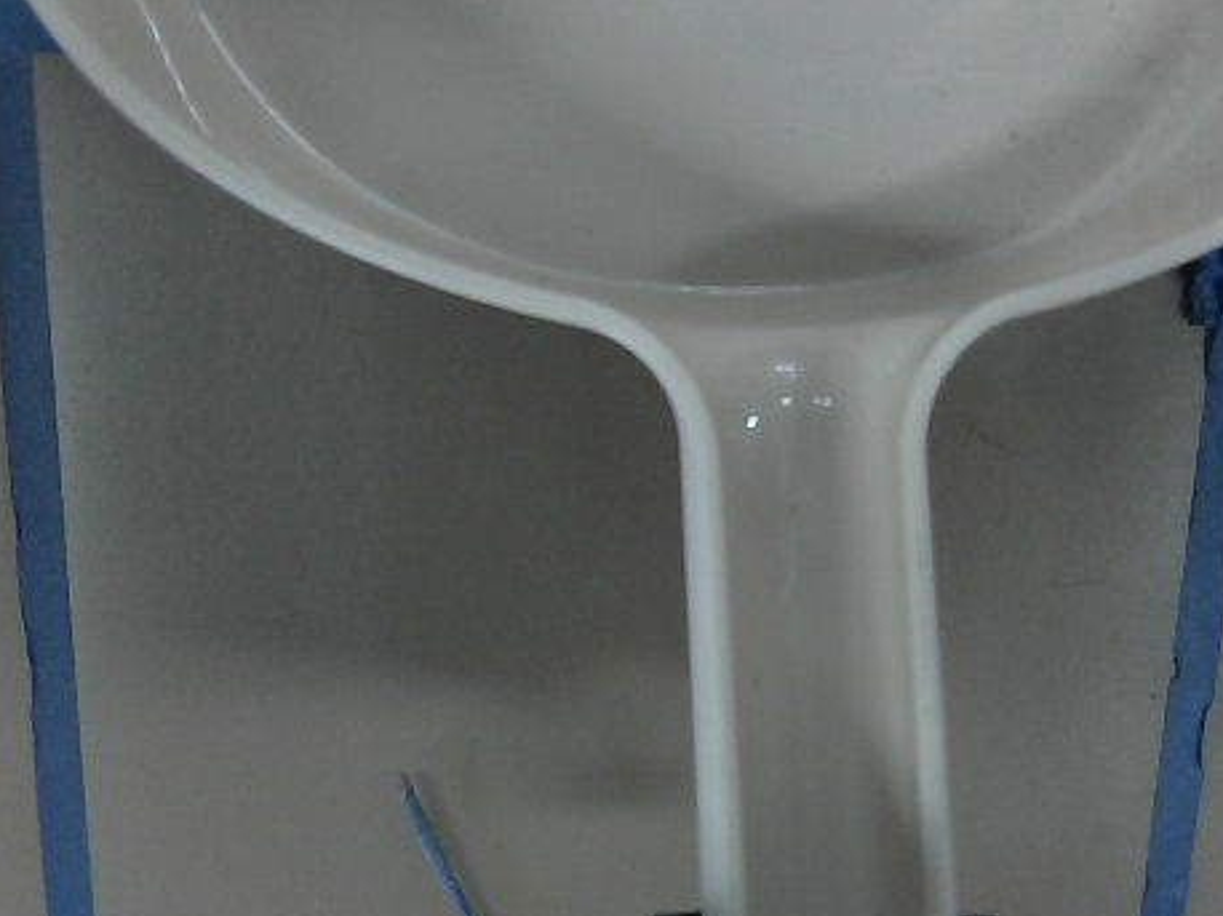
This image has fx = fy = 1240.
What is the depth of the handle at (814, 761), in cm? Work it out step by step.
Real span ≈ 3.2 cm
Opposite edges: (697, 766), (942, 757)
Span in pixels = √((942 - 697)² + (766 - 757)²) = 245 px
Distance from the camera = focal length · real span / span in pixels = 1240 · 3.2 / 245 = 16.2 cm
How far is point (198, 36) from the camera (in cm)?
19.9
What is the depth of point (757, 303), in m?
0.191
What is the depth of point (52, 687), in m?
0.254
